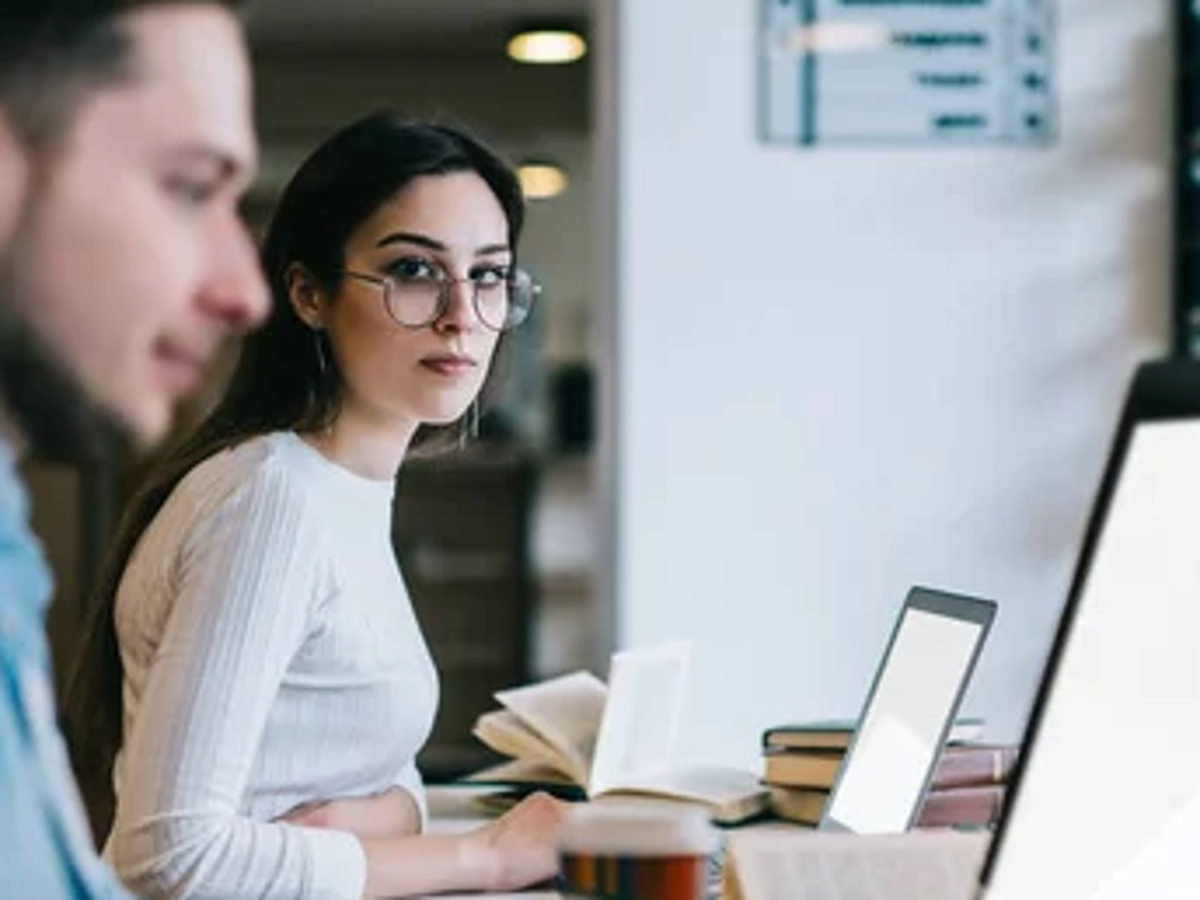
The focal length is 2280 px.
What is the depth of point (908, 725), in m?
2.051
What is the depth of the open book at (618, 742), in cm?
238.3
